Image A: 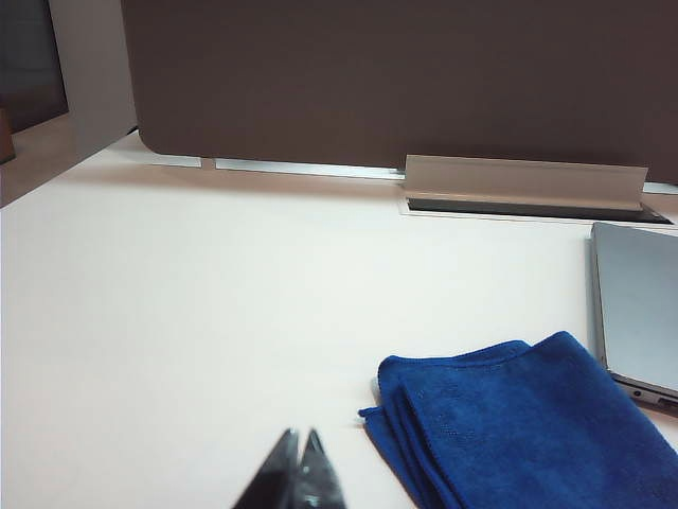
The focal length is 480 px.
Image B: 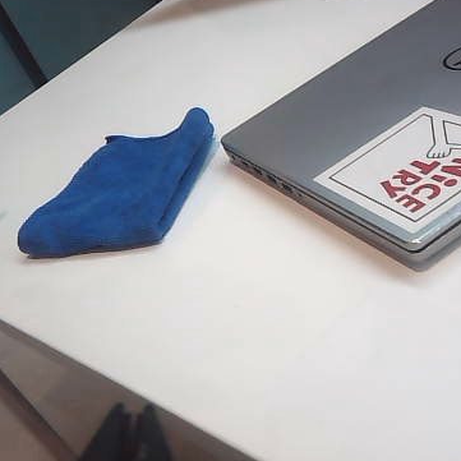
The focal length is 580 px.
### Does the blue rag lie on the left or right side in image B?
left

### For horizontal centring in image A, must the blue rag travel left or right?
left

